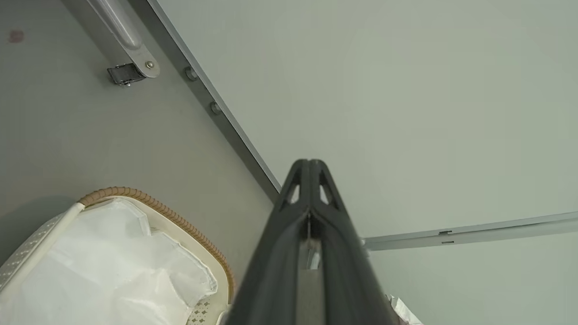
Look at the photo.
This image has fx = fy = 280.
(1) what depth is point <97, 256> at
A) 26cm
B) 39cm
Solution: B
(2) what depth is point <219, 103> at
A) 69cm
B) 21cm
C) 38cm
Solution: A
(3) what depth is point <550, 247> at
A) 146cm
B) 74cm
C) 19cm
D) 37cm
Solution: B
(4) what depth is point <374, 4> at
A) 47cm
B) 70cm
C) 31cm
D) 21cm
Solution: A
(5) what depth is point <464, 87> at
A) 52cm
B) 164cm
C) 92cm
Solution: A
